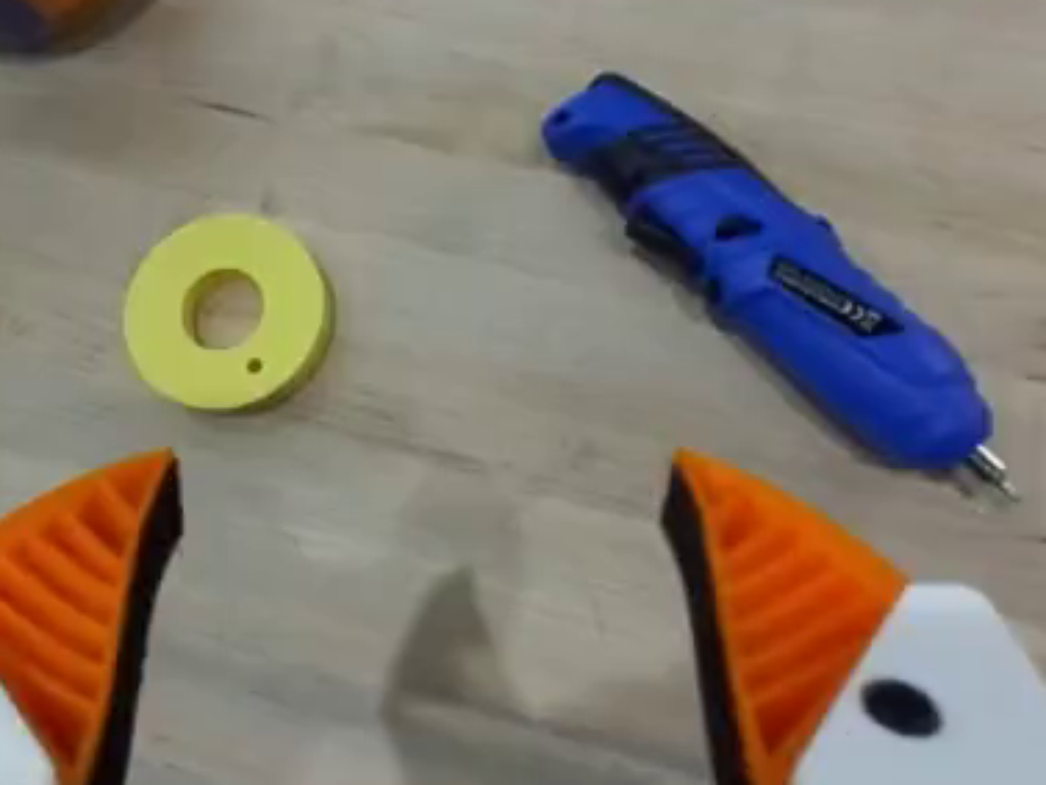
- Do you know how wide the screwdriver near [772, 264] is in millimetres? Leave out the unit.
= 52
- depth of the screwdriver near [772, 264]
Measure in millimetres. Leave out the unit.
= 382
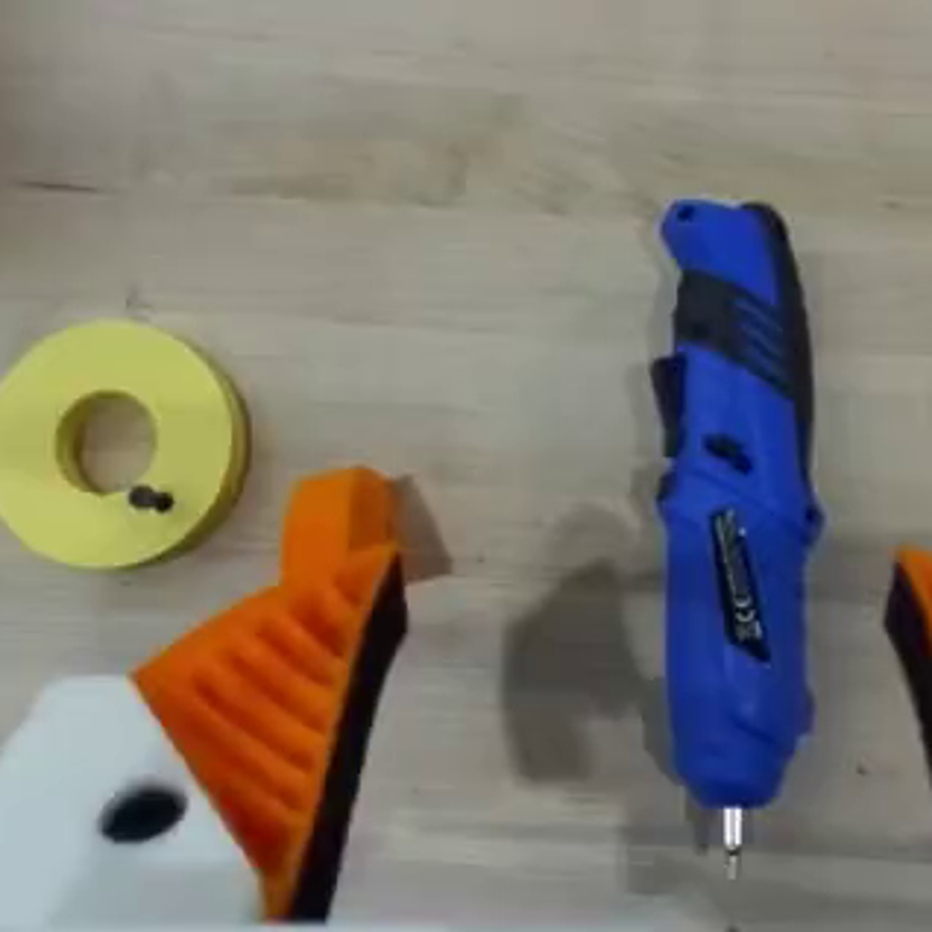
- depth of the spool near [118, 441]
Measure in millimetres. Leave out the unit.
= 393
